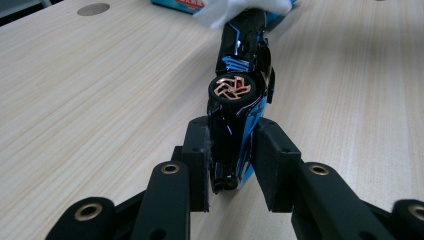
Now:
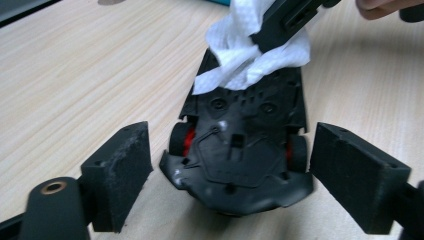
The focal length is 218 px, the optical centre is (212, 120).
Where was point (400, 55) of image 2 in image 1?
[354, 62]
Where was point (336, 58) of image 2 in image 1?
[300, 65]
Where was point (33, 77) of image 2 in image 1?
[11, 86]
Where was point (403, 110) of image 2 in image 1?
[355, 109]
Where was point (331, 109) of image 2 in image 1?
[295, 110]
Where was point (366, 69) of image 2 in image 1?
[326, 74]
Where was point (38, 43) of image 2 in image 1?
[15, 52]
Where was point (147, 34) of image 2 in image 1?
[127, 44]
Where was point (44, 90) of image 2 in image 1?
[23, 98]
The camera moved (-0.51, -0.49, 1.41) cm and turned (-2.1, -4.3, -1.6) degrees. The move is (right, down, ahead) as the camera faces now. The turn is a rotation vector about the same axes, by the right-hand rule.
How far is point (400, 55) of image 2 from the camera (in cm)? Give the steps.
In image 1: (354, 62)
Lens distortion: small
Without the rotation = (354, 62) rotated by (2.1, 4.3, 1.6) degrees = (382, 54)
Disparity in x = 382 - 400 = -18 px
Pixels from centre = 382 - 212 = 170 px
Depth = (focal length * move right - pixels from centre * move ahead) / disparity = (218 * (-0.51) - 170 * 1.41) / (-18) = (-111.18 - 239.7) / (-18) = -350.88 / (-18) = 19.5 cm
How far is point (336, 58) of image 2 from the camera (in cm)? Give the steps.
In image 1: (300, 65)
Lens distortion: small
Without the rotation = (300, 65) rotated by (2.1, 4.3, 1.6) degrees = (322, 57)
Disparity in x = 322 - 336 = -14 px
Pixels from centre = 322 - 212 = 110 px
Depth = (focal length * move right - pixels from centre * move ahead) / disparity = (218 * (-0.51) - 110 * 1.41) / (-14) = (-111.18 - 155.1) / (-14) = -266.28 / (-14) = 19.0 cm
